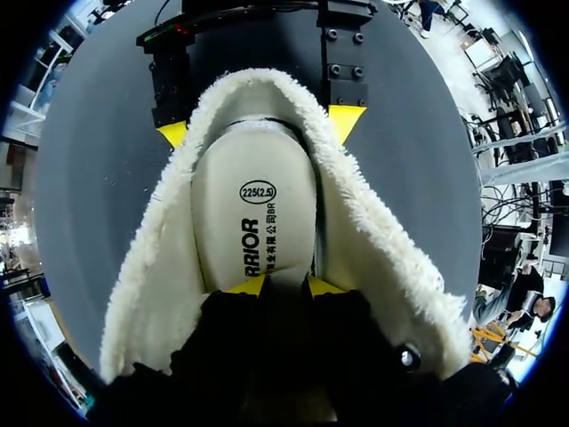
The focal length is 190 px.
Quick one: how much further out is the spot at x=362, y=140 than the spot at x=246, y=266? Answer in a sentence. Compared with the spot at x=246, y=266, the spot at x=362, y=140 is farther from the lens by 0.031 metres.
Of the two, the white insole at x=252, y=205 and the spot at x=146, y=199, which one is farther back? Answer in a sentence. From the camera's viewpoint, the farther of the white insole at x=252, y=205 and the spot at x=146, y=199 is the spot at x=146, y=199.
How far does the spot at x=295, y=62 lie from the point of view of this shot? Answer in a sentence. The spot at x=295, y=62 is at a depth of 0.117 metres.
